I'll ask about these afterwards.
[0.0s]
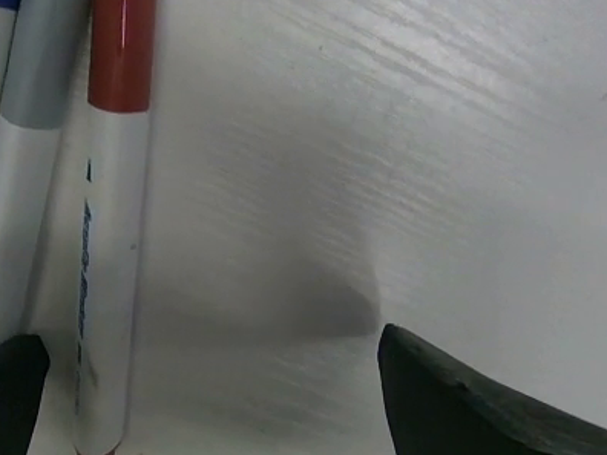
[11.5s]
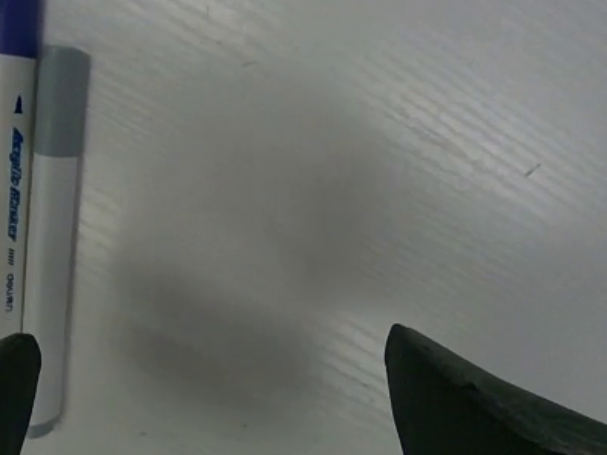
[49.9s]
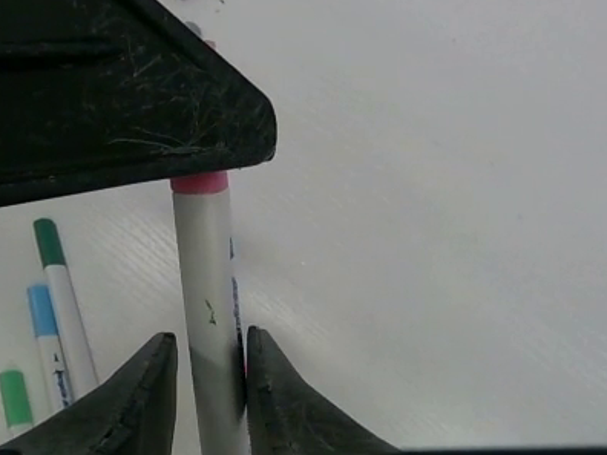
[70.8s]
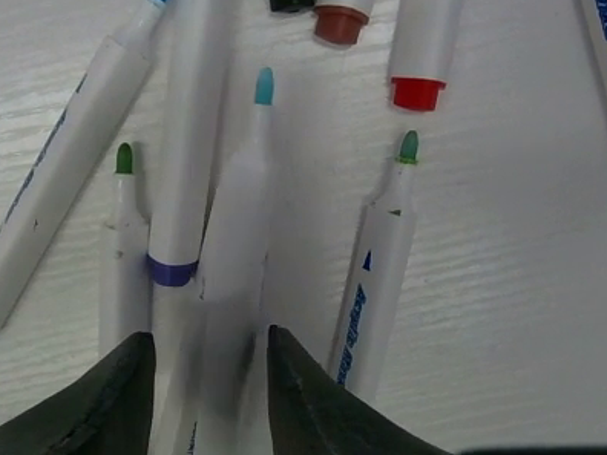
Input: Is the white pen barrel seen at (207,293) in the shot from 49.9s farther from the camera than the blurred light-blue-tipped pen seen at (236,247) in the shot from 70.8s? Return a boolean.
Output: false
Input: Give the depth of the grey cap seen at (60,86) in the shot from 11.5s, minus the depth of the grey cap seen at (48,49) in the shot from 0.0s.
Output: 5.5 cm
